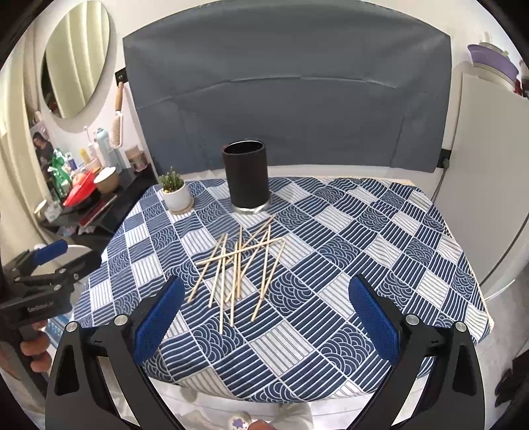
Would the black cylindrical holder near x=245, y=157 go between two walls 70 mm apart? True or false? False
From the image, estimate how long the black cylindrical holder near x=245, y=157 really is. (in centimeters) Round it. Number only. 19
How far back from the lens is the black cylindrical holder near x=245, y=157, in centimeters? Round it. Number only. 43
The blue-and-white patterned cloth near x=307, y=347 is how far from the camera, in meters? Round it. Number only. 0.27
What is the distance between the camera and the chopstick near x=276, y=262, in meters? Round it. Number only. 0.40
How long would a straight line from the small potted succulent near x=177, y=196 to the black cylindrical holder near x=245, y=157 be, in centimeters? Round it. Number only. 22
